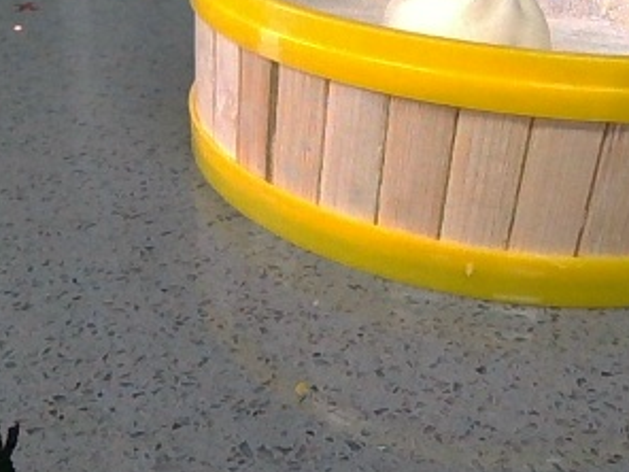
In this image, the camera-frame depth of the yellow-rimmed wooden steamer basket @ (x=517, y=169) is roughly 0.213 meters.
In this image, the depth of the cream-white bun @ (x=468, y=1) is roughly 0.278 meters.
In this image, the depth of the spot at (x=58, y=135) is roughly 0.311 meters.
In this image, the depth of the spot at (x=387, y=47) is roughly 0.210 meters.
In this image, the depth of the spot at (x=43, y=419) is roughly 0.180 meters.
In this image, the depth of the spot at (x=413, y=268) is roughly 0.232 meters.
